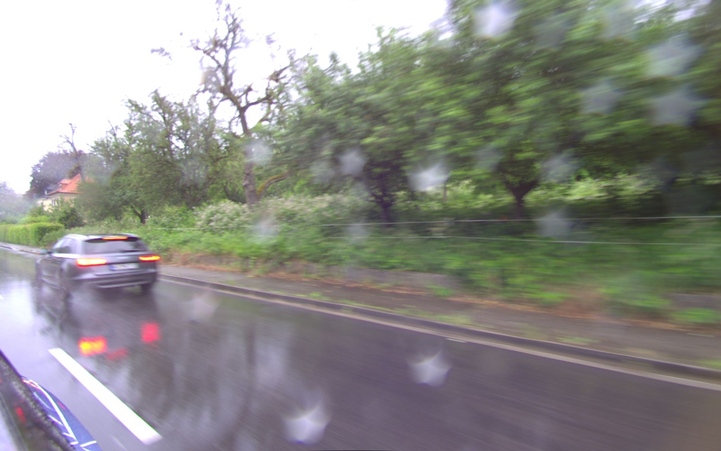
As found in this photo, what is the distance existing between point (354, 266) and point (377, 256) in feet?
2.42

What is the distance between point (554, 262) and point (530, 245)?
787 millimetres

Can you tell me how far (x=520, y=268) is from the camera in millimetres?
6494

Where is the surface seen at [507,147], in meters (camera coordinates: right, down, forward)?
(2.46, -1.20, 6.02)

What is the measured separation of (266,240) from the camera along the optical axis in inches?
445

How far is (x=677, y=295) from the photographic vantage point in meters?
5.06

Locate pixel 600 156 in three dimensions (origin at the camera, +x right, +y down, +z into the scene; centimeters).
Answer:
(678, -182, 1036)

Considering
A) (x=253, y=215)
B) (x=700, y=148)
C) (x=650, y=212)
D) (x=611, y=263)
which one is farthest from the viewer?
(x=253, y=215)

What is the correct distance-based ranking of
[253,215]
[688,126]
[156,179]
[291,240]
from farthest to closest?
1. [156,179]
2. [253,215]
3. [291,240]
4. [688,126]

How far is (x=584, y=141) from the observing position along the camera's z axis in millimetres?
8854

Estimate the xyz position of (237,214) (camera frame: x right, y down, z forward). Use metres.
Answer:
(-5.19, -0.44, 16.60)

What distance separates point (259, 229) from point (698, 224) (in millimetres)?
12074

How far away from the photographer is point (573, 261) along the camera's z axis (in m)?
6.12

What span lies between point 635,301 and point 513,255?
5.89 ft

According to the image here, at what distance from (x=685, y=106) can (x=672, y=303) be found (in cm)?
270

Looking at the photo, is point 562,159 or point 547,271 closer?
point 547,271

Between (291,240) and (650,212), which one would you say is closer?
(650,212)

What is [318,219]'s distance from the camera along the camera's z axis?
15038mm

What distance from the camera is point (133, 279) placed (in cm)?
755

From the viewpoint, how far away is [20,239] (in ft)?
132

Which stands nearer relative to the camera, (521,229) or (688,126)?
(688,126)

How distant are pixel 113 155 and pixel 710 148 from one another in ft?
104

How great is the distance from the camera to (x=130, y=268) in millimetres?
7530
